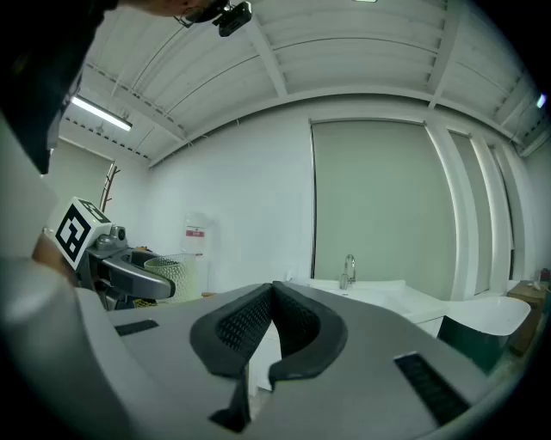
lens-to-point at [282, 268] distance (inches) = 39.9
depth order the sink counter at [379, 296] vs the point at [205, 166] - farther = point at [205, 166]
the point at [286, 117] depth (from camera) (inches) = 52.5
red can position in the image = no red can visible
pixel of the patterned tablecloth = not in view
